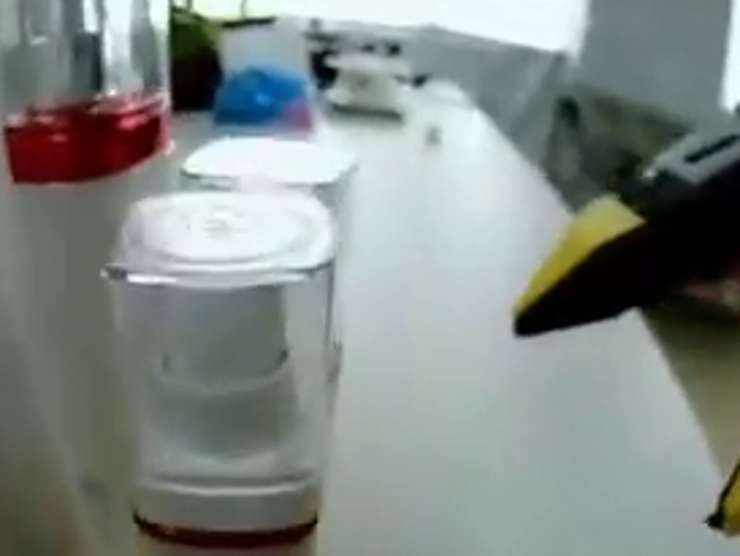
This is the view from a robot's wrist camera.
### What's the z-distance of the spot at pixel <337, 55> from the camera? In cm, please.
I'd estimate 110.8 centimeters.

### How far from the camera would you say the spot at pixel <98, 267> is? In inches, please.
Looks like 3.9 inches.

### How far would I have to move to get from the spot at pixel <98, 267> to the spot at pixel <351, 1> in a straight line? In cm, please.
approx 215.2 centimeters

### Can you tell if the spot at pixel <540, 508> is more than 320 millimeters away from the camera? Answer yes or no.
No

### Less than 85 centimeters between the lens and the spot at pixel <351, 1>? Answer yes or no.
No

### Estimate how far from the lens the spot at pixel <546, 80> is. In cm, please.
About 202.4 centimeters from the camera.

